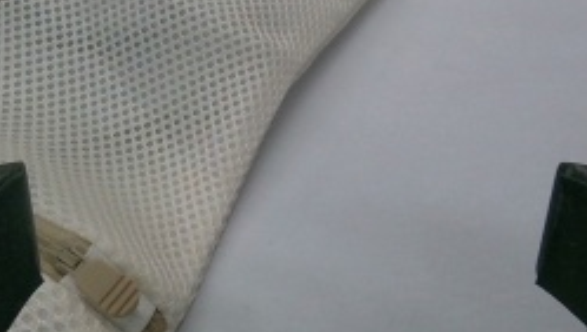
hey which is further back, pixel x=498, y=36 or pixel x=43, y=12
Pixel x=498, y=36
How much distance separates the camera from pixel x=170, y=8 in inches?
8.0 inches
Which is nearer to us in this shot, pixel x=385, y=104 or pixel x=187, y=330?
Pixel x=187, y=330
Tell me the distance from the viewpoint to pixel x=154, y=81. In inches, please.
7.7 inches
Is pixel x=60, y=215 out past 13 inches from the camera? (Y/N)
N
